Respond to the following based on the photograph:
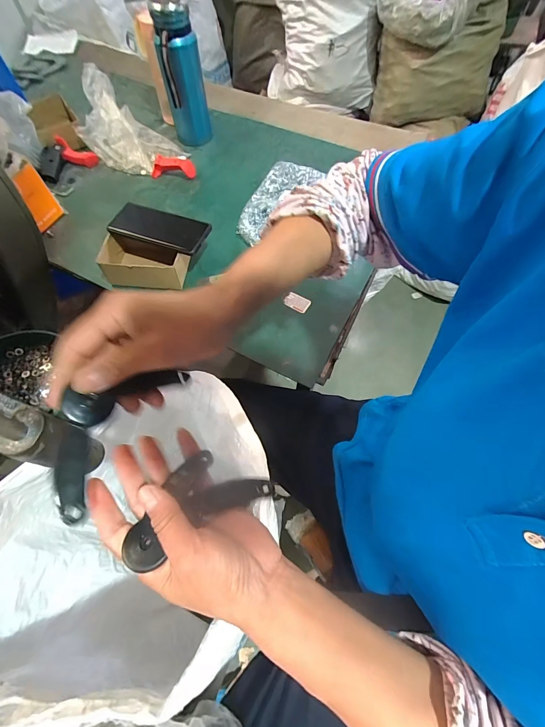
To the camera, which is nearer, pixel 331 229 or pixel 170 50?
pixel 331 229

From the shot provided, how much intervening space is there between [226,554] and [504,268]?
9.96 inches

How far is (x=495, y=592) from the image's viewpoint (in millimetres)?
191

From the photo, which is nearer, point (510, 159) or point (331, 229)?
point (510, 159)

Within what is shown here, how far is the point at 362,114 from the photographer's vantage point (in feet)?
4.344

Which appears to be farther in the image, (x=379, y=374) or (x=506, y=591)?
(x=379, y=374)

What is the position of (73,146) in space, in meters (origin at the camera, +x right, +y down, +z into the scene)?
(-0.377, -0.412, 0.612)

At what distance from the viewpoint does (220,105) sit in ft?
2.674

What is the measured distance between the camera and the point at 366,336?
1331 millimetres

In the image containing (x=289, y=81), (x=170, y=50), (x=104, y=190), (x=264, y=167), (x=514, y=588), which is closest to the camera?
(x=514, y=588)

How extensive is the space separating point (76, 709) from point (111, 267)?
473 millimetres

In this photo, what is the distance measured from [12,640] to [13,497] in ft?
0.536

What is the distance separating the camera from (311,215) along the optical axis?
27.3 cm

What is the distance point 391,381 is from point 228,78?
1334 millimetres

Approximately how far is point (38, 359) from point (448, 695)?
48.2 cm

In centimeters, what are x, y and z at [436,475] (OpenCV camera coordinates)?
(12.1, 8.3, 23.7)

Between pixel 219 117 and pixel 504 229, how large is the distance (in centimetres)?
73.5

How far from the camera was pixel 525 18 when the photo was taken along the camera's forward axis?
958 millimetres

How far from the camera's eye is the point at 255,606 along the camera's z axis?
20.7 centimetres

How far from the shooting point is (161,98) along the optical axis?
0.639m

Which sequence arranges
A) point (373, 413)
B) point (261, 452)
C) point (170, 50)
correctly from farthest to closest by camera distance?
point (170, 50), point (373, 413), point (261, 452)

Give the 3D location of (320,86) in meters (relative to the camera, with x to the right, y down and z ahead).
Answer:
(0.171, -0.988, 1.151)

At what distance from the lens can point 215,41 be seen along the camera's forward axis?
107.7cm
